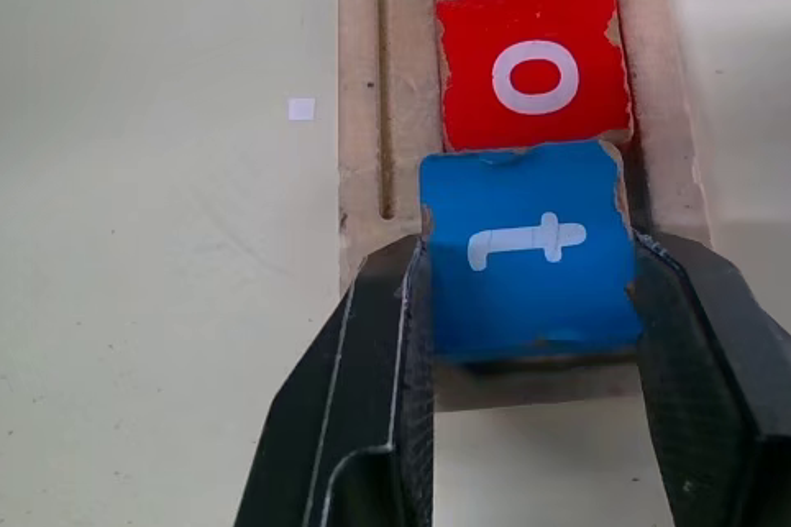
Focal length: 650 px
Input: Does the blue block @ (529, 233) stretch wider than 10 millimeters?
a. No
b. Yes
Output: b
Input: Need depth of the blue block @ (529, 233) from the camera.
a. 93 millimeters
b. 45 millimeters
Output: a
